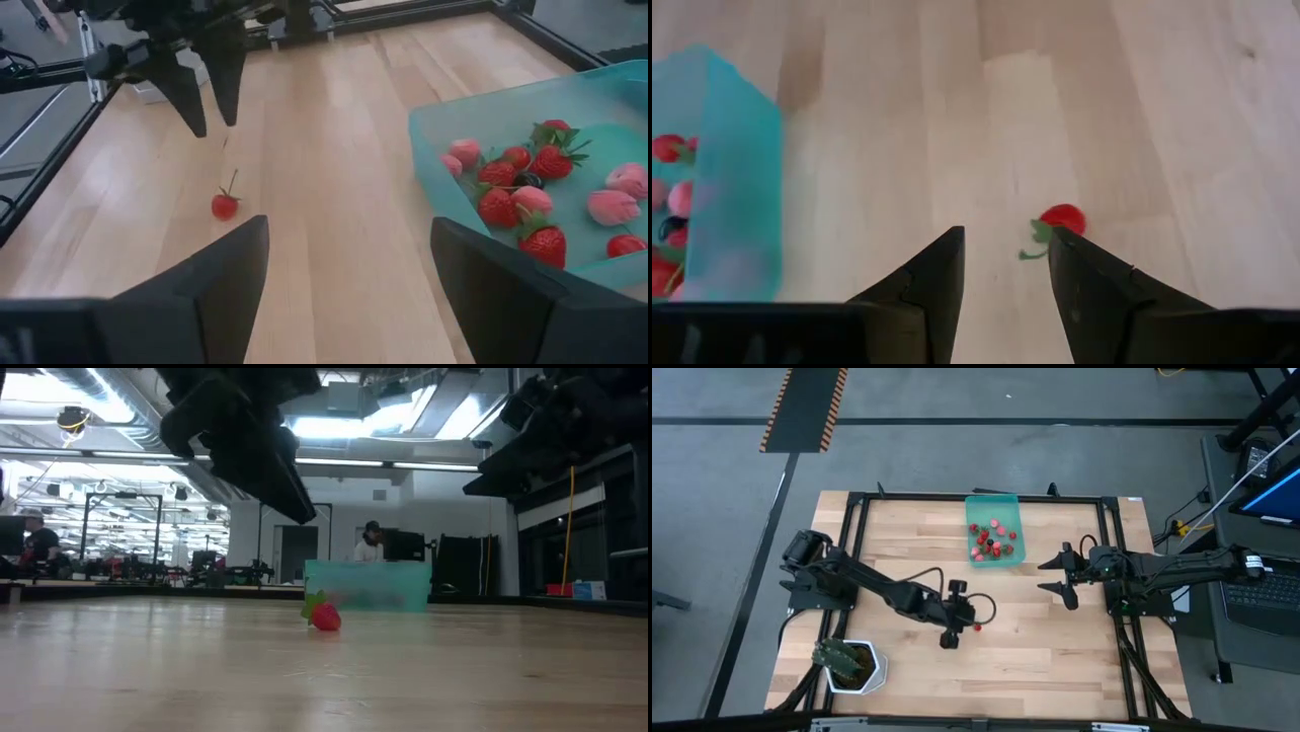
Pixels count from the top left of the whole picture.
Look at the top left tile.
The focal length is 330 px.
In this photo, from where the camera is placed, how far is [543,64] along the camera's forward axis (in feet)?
1.527

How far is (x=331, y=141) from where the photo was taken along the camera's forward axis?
40.6 centimetres

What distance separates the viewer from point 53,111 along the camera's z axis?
243.0cm

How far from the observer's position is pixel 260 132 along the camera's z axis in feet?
1.436

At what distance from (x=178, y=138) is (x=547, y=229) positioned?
0.435 metres

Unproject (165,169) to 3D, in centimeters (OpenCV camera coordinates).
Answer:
(-19.7, -1.5, 40.8)

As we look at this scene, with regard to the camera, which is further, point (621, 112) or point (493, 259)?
point (621, 112)

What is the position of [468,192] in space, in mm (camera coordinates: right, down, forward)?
(137, 11, 309)

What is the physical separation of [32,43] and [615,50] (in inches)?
189.07

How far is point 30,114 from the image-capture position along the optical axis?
8.057ft

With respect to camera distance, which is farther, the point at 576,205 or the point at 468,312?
the point at 576,205

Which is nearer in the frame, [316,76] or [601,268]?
[601,268]

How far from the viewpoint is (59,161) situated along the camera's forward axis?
1.480 feet

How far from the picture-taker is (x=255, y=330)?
0.813ft

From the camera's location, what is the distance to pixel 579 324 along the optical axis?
5.2 cm

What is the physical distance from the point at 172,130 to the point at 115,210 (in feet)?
0.487

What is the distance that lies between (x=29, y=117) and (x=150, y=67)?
9.836ft
